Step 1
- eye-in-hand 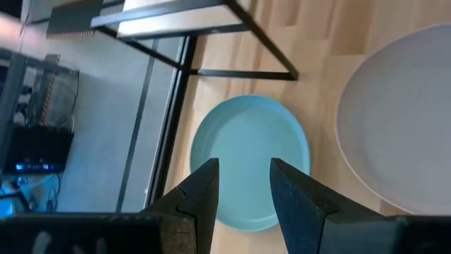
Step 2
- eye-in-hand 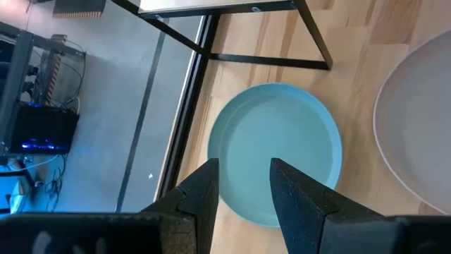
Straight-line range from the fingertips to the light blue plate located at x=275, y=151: 209 mm.
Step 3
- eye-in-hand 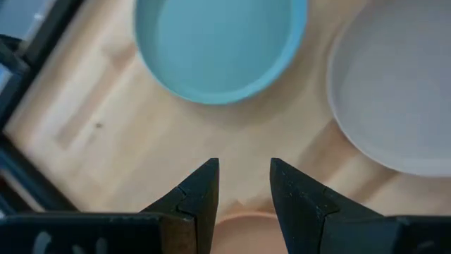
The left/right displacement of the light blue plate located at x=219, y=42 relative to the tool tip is 19 mm left.
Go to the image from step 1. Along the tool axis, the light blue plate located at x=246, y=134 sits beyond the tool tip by 219 mm.
